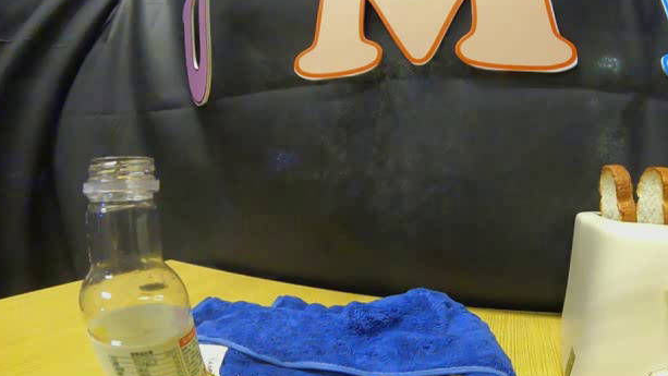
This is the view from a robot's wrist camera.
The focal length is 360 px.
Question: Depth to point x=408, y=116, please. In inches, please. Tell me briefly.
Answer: Looking through the camera, point x=408, y=116 is about 17.1 in away.

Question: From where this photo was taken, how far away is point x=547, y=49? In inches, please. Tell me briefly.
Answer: The depth of point x=547, y=49 is 13.5 in.

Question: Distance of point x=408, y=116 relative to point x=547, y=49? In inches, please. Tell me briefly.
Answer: The direct distance between point x=547, y=49 and point x=408, y=116 works out to 8.2 in.

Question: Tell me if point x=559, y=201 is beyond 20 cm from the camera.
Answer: Yep.

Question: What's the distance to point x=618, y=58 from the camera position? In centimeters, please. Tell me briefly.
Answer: Along the camera's viewing axis, point x=618, y=58 is 29.9 cm out.

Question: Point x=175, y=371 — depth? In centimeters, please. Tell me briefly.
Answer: The z-distance from the camera to point x=175, y=371 is 14.0 cm.

